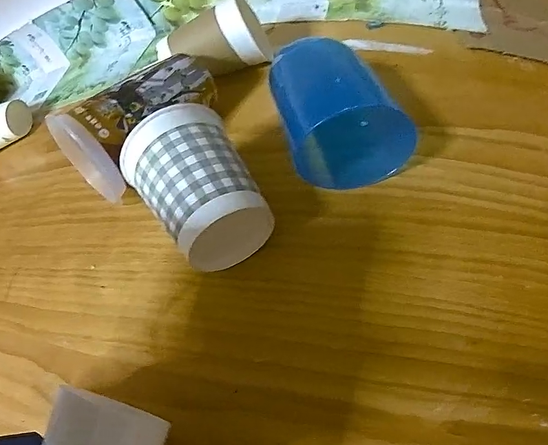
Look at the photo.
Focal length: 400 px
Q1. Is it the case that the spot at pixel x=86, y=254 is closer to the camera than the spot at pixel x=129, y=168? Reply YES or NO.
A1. NO

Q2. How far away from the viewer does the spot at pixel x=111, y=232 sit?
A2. 28.4 cm

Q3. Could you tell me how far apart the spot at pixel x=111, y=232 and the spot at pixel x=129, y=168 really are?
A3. 7.5 cm

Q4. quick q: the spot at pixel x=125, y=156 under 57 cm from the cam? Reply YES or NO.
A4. YES

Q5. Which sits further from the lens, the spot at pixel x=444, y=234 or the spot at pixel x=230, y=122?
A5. the spot at pixel x=230, y=122

